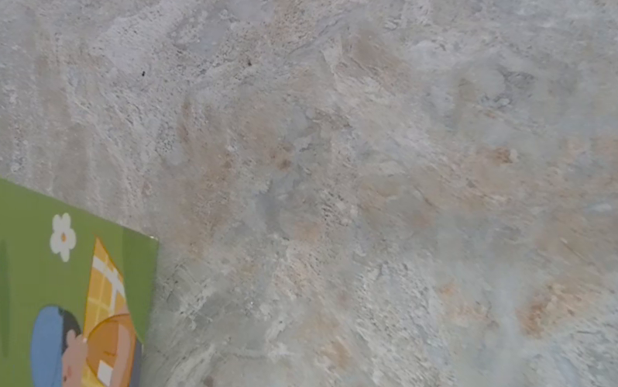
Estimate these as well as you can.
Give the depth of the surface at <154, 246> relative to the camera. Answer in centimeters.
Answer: 22.4 cm.
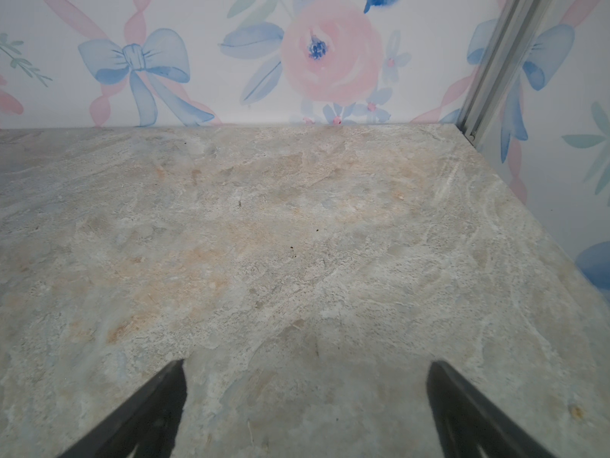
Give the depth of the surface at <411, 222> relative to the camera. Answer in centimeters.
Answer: 26.1 cm.
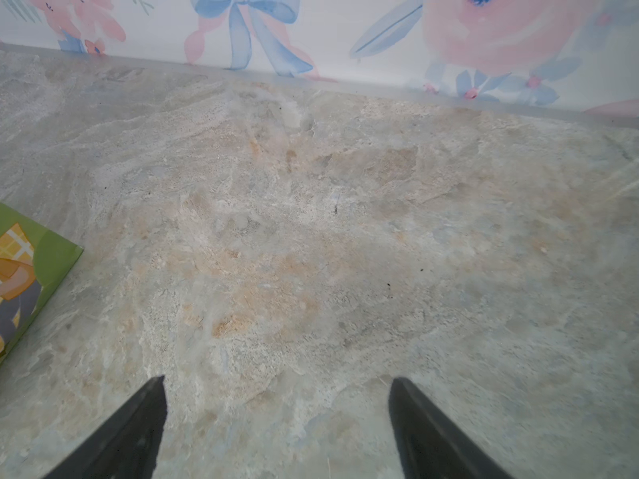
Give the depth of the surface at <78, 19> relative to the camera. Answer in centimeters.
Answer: 34.4 cm.
